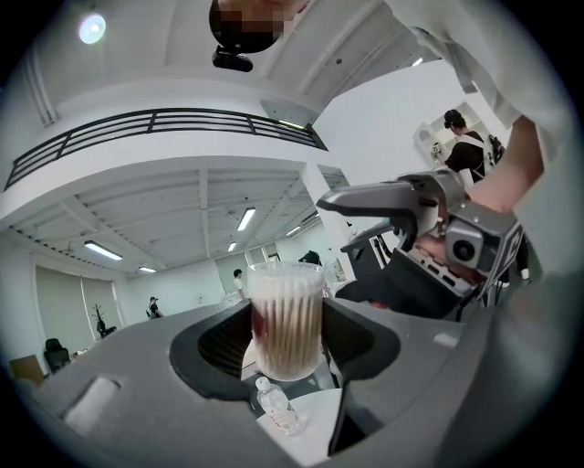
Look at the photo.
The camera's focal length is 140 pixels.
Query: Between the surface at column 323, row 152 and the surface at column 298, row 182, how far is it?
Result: 2.7 ft
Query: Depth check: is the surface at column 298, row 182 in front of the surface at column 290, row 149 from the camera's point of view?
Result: no
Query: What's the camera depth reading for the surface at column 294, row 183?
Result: 10.1 ft
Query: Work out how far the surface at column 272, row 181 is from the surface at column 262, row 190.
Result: 1.0 ft
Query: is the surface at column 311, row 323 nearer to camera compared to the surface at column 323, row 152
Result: yes
